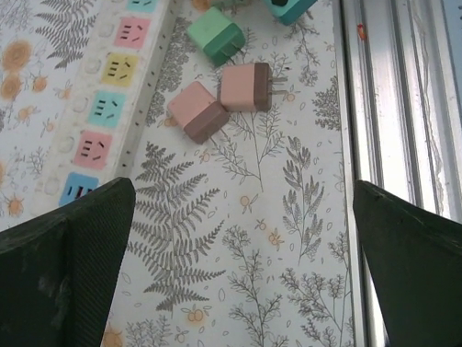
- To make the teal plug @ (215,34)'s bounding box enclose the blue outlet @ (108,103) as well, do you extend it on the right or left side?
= left
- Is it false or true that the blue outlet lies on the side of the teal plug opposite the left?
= false
